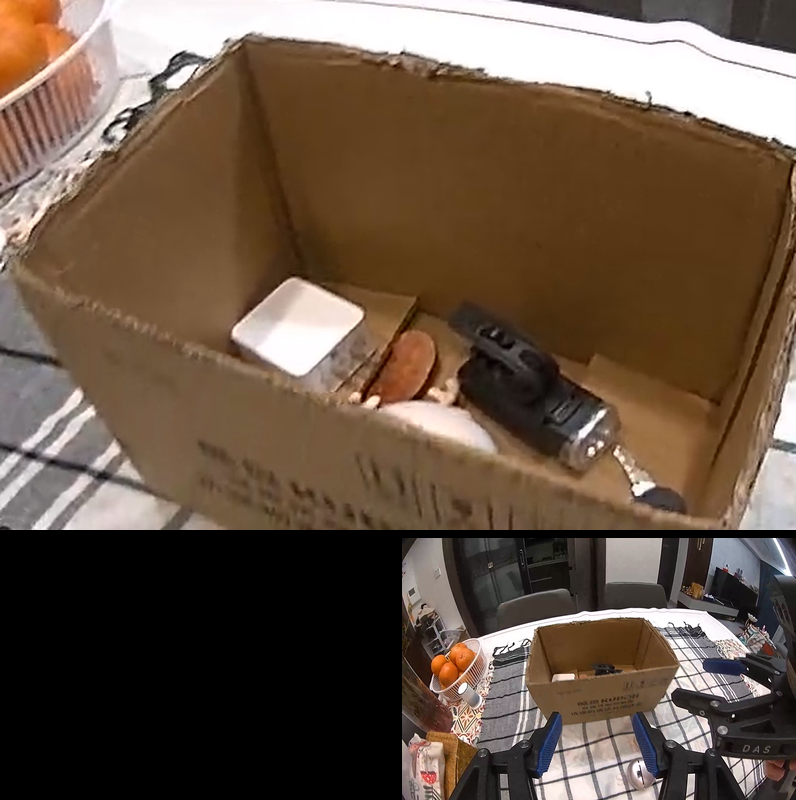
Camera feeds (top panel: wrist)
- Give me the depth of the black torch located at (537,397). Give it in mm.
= 328
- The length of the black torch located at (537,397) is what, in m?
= 0.072
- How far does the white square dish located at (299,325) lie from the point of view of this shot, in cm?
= 35.9
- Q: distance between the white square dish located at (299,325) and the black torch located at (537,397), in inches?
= 4.5
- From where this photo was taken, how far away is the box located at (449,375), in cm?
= 37.0
